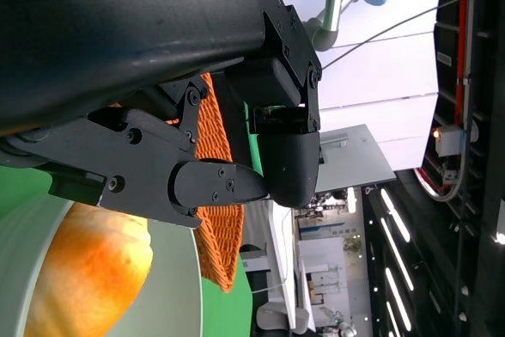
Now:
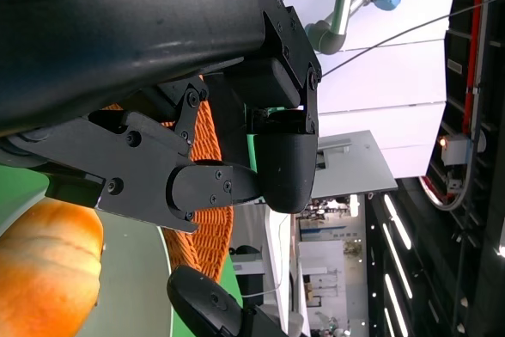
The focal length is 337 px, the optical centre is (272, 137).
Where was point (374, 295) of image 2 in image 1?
[375, 289]
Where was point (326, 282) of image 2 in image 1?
[328, 279]
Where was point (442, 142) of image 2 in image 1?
[436, 134]
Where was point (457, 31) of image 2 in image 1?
[445, 24]
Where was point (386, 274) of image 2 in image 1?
[387, 268]
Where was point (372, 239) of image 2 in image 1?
[371, 234]
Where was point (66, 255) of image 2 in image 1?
[124, 225]
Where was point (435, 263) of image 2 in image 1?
[434, 254]
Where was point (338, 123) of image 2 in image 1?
[335, 118]
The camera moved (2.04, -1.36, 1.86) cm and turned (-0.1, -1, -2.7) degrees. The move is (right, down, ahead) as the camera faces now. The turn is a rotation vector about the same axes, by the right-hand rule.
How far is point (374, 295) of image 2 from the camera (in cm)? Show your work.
In image 1: (375, 289)
Lens distortion: small
Without the rotation = (375, 289) rotated by (0.1, 1, 2.7) degrees = (374, 294)
Shift in y = 294 − 295 = -1 px, too small to triangulate
Estimated depth ≈ 564.2 cm
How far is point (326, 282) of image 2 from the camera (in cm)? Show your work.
In image 1: (328, 279)
Lens distortion: small
Without the rotation = (328, 279) rotated by (0.1, 1, 2.7) degrees = (327, 281)
Shift in x = 327 − 326 = 1 px, too small to triangulate
Estimated depth ≈ 560.2 cm
